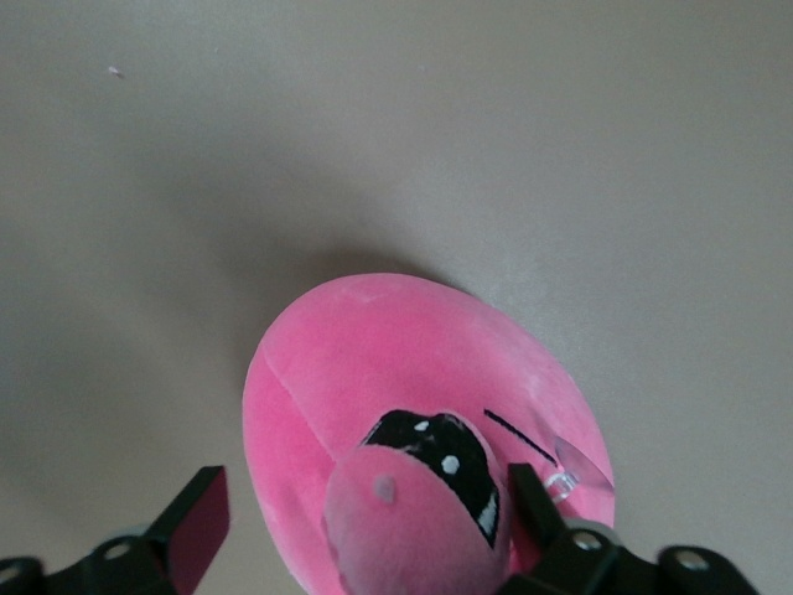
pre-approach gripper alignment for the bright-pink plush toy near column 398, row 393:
Right: 0 inches, up: 1 inch.
